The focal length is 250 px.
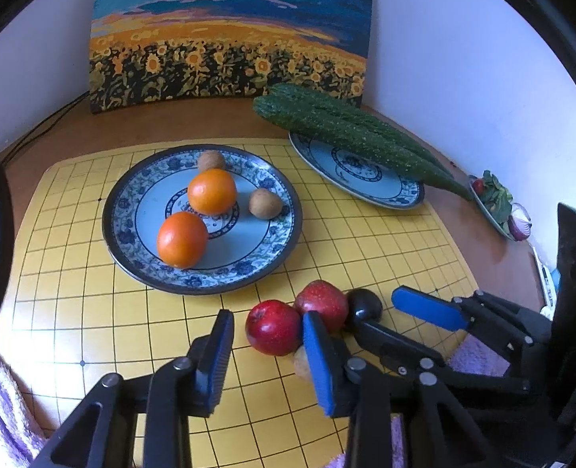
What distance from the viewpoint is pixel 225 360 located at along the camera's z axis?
0.287 feet

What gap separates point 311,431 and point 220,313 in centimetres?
8.7

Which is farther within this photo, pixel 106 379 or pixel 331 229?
pixel 331 229

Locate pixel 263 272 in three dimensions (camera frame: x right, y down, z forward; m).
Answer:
(-0.015, 0.023, 0.144)

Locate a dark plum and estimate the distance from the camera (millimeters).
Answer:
[365,305], 137 millimeters

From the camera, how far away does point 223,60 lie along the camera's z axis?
11.74 inches

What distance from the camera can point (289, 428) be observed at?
103 mm

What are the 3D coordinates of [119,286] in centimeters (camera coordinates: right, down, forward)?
(-10.6, 3.2, 12.6)

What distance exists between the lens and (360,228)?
215 millimetres

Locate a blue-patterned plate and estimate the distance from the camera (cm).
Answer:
(125,190), 16.0 cm

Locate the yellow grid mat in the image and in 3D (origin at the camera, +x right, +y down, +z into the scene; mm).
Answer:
(77, 301), at (-134, 41, 109)

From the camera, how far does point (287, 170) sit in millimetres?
239

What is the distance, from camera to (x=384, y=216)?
0.781 ft

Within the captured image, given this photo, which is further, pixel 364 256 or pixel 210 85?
pixel 210 85

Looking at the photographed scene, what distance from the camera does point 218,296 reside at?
14.2cm

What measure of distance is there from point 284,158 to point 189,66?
8.87 inches

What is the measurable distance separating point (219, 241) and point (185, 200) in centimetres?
4.8

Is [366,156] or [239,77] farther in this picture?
[239,77]

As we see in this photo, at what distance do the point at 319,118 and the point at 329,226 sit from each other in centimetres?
11.7

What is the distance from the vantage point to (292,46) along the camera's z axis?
32.5 centimetres
